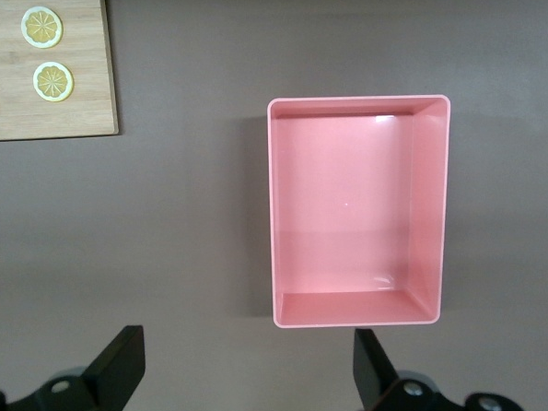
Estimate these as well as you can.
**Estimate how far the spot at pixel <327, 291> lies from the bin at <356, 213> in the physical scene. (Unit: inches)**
About 5.7 in.

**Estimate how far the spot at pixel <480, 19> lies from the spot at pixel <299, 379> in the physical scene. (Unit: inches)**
About 26.2 in.

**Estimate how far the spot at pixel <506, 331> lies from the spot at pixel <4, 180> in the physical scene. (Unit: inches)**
About 35.2 in.

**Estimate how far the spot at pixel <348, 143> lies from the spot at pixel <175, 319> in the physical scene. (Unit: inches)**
About 16.6 in.

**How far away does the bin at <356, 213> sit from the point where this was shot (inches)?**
Around 23.3 in.

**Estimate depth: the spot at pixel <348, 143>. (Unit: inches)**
That's 22.5 in.

